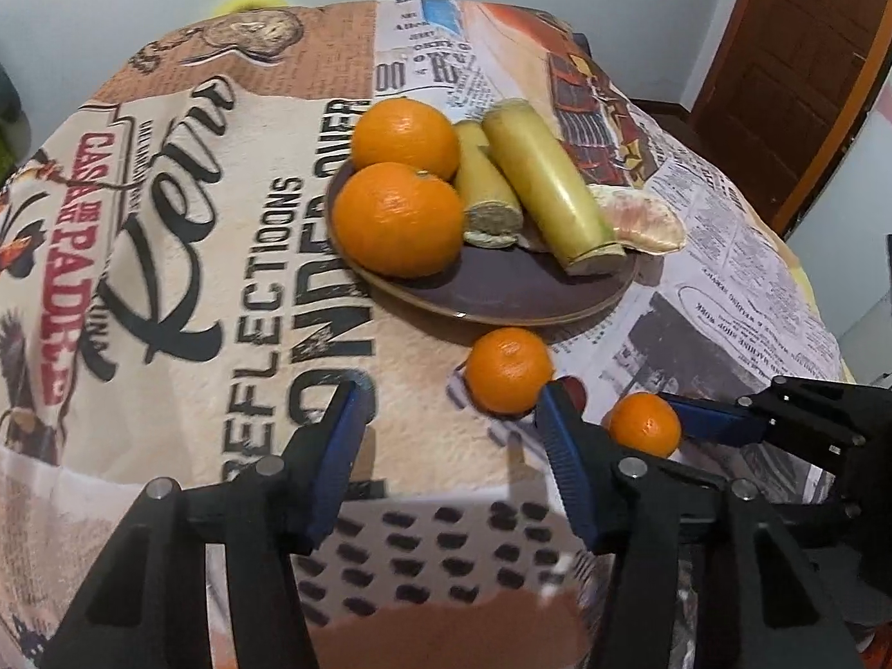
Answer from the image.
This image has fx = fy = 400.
camera range to the dark plate @ (x=515, y=284) - 207 mm.
grip width for the large orange @ (x=396, y=217) - 61 mm.
spatial distance the large orange @ (x=396, y=217) to the dark plate @ (x=515, y=284) - 76 mm.
